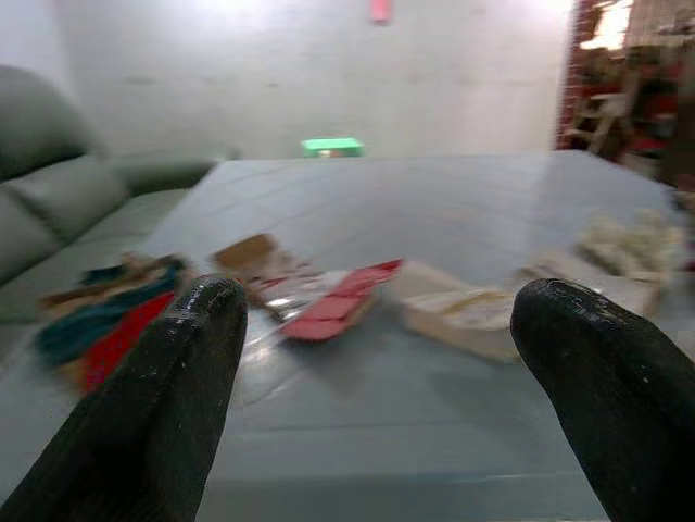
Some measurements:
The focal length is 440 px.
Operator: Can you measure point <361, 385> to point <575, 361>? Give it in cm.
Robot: Around 22.3 centimeters
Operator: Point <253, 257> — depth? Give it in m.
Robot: Around 0.432 meters
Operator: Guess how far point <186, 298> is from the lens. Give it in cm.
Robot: Around 8.4 centimeters
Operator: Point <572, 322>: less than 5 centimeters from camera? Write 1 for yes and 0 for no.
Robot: 0
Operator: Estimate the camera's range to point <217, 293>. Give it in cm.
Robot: Around 8.9 centimeters
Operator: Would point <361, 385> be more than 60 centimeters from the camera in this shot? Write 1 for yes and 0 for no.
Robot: 0
